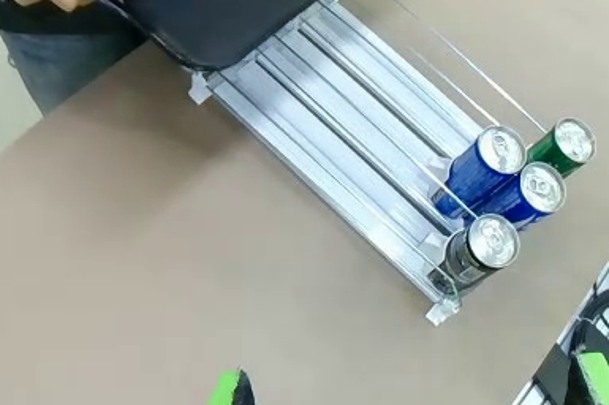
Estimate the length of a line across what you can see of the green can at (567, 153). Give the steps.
Physical size: about 4.7 cm
Endpoints: (548, 133), (579, 167)
Size in the image = sqrt((579 - 548)^2 + (167 - 133)^2) = 46 px
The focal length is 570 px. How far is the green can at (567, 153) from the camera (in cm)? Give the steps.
Distance = focal length * physical size / size in the image = 570 * 4.7 / 46 = 58.2 cm
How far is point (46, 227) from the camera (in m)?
0.533
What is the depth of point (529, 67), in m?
0.772
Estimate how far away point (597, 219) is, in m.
0.718
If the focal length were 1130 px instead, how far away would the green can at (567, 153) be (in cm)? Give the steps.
Distance = focal length * physical size / size in the image = 1130 * 4.7 / 46 = 115.5 cm
